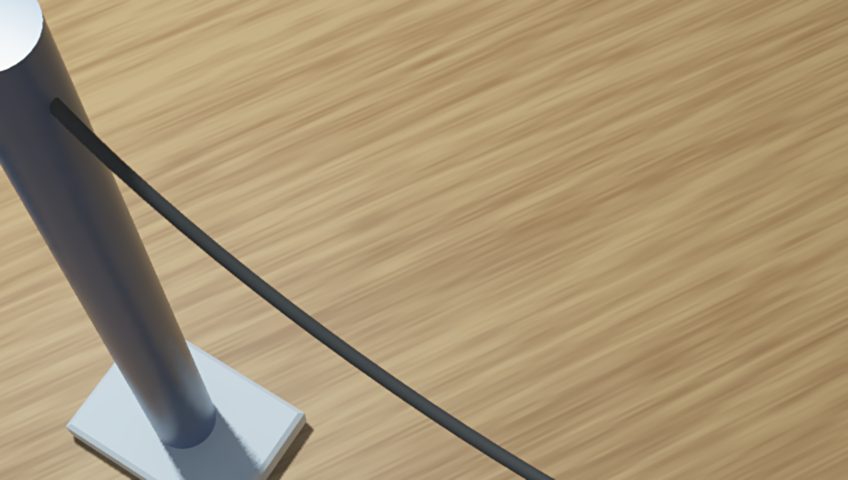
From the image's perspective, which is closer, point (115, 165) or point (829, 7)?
point (115, 165)

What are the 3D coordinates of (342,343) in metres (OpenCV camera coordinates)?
(-0.023, 0.029, 0.403)

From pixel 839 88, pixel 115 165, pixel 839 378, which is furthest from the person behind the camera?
pixel 839 88

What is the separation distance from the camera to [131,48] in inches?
28.51

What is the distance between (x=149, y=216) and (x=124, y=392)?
0.307ft

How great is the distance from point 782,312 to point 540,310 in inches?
4.32

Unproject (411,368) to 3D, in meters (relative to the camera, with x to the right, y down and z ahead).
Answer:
(-0.006, 0.058, 0.651)

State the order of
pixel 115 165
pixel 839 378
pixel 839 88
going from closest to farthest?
pixel 115 165, pixel 839 378, pixel 839 88

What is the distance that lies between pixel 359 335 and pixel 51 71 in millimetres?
313

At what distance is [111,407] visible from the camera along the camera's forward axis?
62.9cm

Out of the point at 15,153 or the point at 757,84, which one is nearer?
the point at 15,153

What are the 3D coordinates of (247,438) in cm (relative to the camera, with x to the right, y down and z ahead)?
(-7.6, 8.5, 62.2)

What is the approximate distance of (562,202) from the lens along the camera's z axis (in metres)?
0.685

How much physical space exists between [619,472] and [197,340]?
7.76 inches

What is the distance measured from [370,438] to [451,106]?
6.76 inches

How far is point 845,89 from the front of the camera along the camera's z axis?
0.710 meters

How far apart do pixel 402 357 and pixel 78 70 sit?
0.726 ft

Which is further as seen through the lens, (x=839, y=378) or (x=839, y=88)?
(x=839, y=88)

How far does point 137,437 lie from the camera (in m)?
0.623

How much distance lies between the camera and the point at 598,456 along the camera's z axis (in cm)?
63.3

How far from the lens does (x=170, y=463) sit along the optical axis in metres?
0.618

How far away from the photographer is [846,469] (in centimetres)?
62.9

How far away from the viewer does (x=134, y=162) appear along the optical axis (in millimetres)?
697
